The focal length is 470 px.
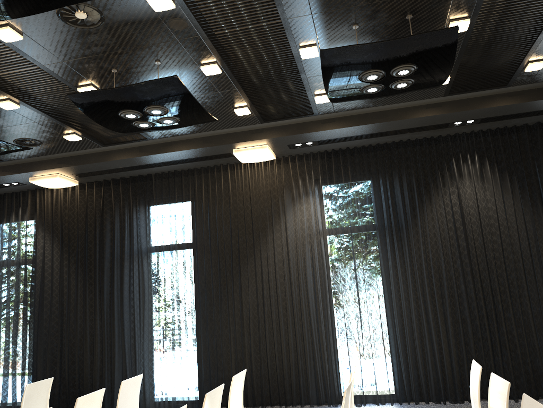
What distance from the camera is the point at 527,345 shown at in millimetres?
5773

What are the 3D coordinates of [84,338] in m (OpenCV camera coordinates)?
(-2.79, 2.00, 6.99)

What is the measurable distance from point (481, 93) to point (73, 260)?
629 cm

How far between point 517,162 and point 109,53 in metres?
5.18

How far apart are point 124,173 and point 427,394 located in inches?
209

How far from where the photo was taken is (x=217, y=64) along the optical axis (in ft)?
14.6

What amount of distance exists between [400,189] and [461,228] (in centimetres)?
93

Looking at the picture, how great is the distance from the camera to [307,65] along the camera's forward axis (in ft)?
15.1

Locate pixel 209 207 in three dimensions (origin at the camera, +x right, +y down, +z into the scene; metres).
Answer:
(-0.92, 0.06, 6.97)

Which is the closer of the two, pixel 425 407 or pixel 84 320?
pixel 425 407

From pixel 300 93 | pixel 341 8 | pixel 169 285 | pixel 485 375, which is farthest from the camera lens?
pixel 169 285

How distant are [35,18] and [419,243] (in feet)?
16.7

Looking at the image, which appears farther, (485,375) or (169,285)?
(169,285)

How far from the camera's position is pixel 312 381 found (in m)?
6.30

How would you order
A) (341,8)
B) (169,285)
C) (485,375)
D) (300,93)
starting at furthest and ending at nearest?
1. (169,285)
2. (485,375)
3. (300,93)
4. (341,8)

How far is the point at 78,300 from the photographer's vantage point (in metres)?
7.12

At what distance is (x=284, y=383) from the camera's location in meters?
6.28

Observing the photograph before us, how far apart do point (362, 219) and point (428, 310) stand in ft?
4.78

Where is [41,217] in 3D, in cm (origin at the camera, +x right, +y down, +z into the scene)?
(-373, 22, 760)

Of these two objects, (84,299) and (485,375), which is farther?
(84,299)

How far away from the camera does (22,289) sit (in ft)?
24.5

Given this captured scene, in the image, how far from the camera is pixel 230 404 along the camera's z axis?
150 inches

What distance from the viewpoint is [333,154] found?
671 centimetres
